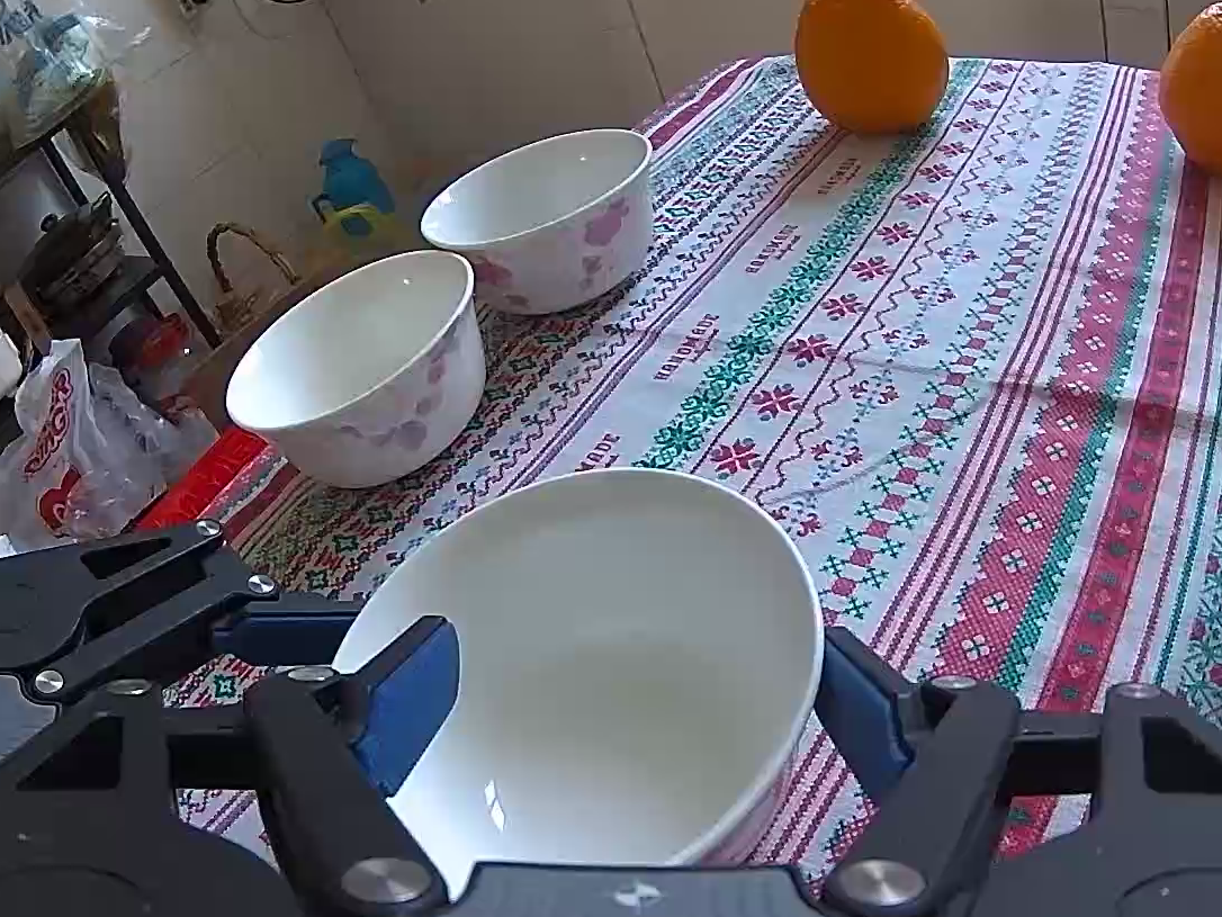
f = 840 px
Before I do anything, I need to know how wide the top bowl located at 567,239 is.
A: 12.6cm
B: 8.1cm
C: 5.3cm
B
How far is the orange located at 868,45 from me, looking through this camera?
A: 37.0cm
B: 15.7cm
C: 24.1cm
A
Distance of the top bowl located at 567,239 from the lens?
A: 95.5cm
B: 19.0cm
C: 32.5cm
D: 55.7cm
C
